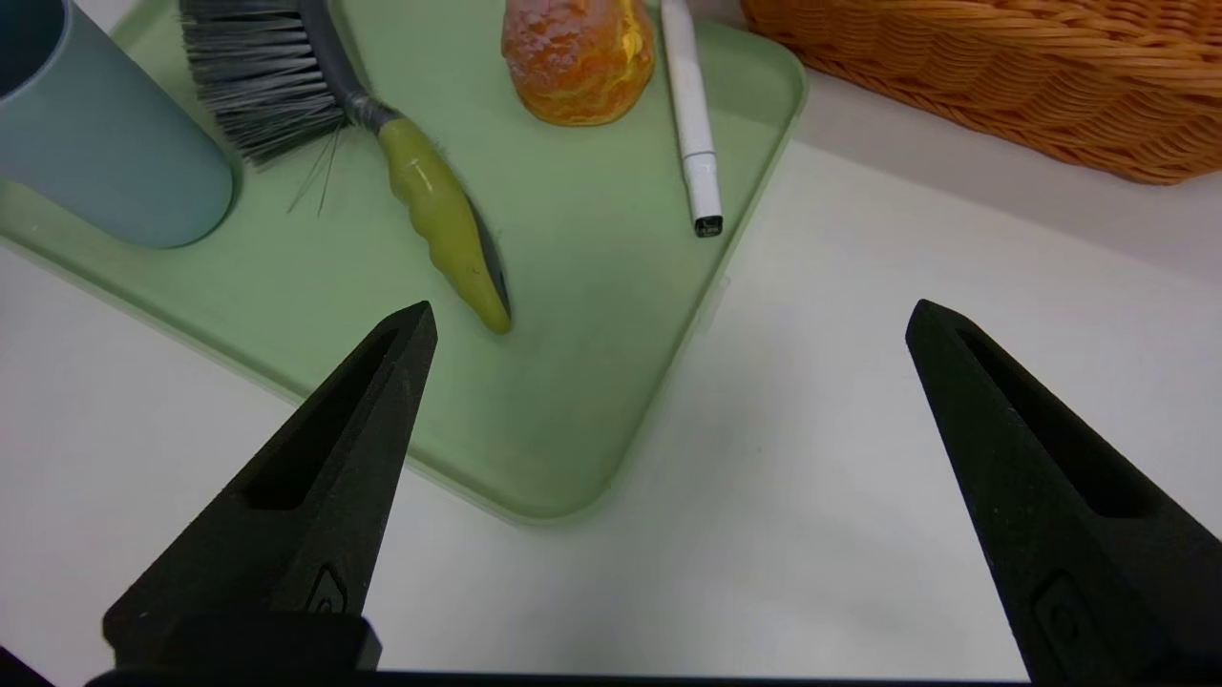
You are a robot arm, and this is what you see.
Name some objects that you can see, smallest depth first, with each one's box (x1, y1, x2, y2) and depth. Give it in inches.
1. brown wicker basket: [741, 0, 1222, 184], 9.1 in
2. blue cup: [0, 0, 234, 248], 9.4 in
3. green tray: [0, 0, 809, 522], 11.4 in
4. white marker pen: [661, 0, 723, 237], 11.7 in
5. green handled brush: [179, 0, 511, 333], 11.9 in

